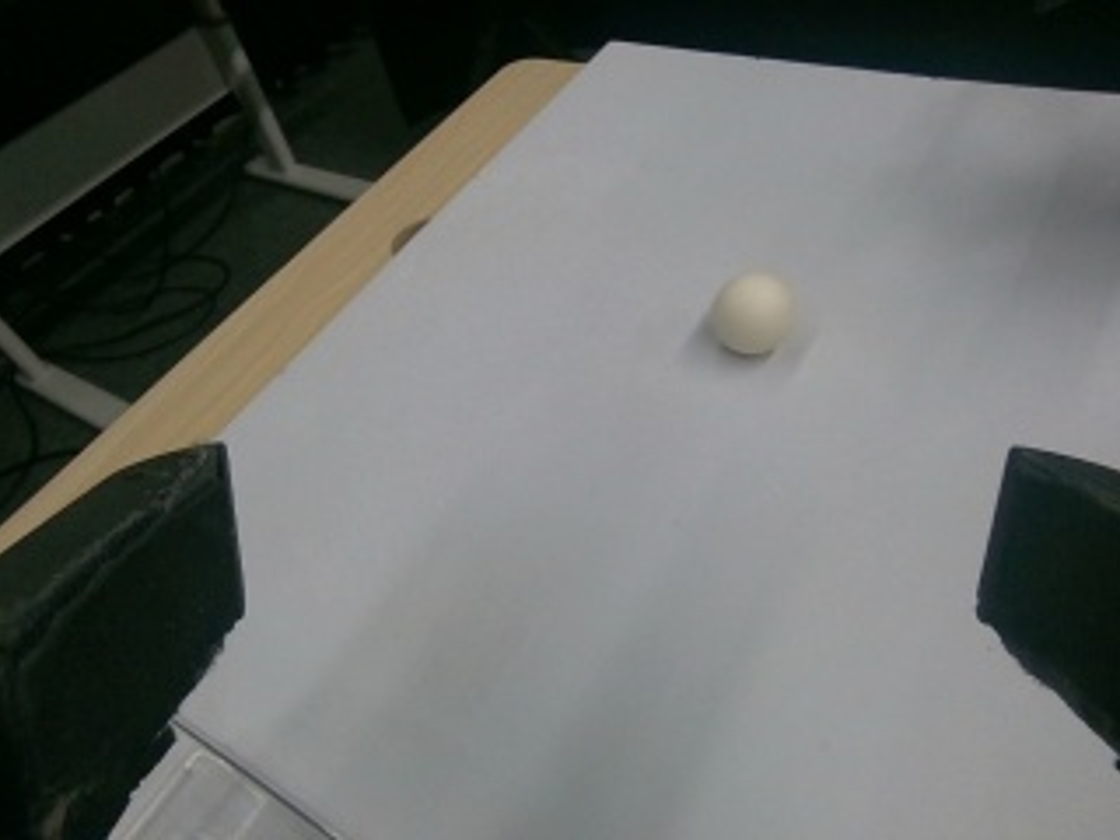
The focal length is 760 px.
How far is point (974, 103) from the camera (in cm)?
49.8
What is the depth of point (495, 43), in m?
1.296
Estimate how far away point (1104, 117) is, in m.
0.465
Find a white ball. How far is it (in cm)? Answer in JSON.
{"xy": [750, 316], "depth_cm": 36.2}
